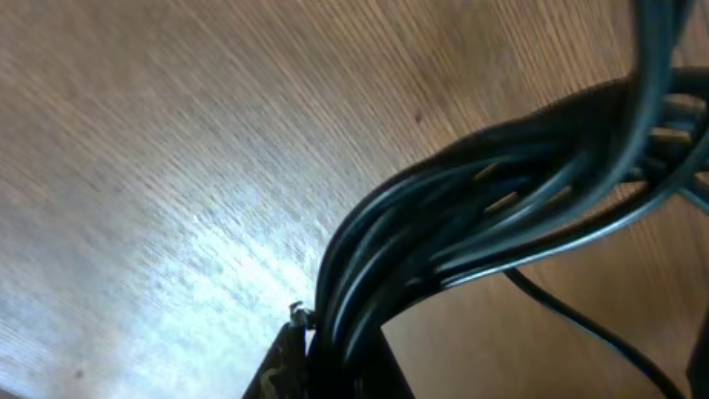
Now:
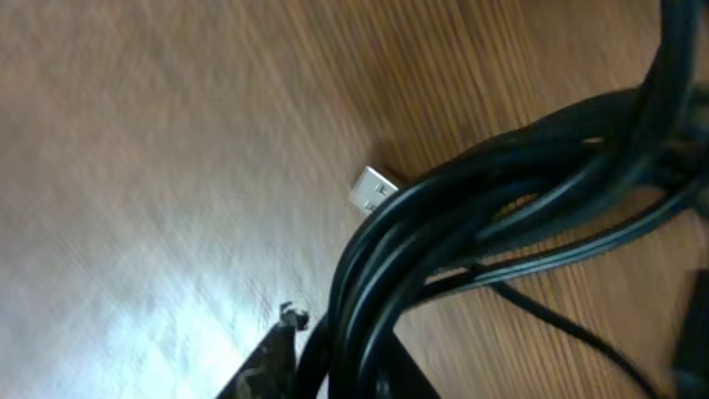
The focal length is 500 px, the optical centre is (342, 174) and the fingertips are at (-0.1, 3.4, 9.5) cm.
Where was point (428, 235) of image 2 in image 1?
[408, 238]
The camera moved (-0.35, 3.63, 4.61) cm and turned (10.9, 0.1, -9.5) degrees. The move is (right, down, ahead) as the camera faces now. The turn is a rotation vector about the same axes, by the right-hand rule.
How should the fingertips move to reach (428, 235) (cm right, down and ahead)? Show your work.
Same point in image 1: (408, 238)
Lens distortion: small
Without the rotation = (408, 238) rotated by (-10.9, -0.1, 9.5) degrees = (390, 349)
Disparity in y = 349 - 235 = 114 px
Pixels from centre = 349 - 174 = 175 px
Depth = (focal length × move down - pixels from centre × move ahead) / disparity = (500 × 3.63 - 175 × 4.61) / 114 = (1815 - 806.75) / 114 = 1008.25 / 114 = 8.8 cm
Right of the camera = (x - centre x) × depth / focal length = (428 - 342) × 8.8 / 500 = 1.5 cm
Down from the camera = (y - centre y) × depth / focal length = (235 - 174) × 8.8 / 500 = 1.1 cm
From the fingertips = (right, down, depth) - fingertips = (1.5, 1.1, 8.8) - (-0.1, 3.4, 9.5) = (1.6, -2.3, -0.7) cm
Between the fingers? no
